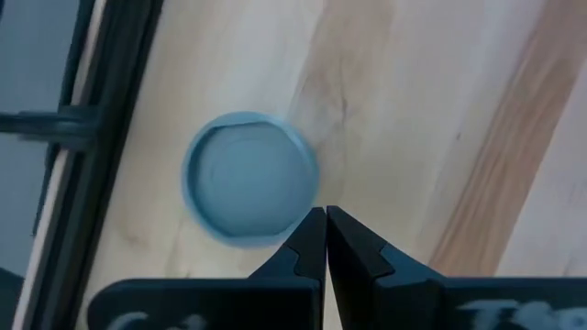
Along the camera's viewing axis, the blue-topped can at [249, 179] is fifteen centimetres out.
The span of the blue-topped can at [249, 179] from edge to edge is seven centimetres.
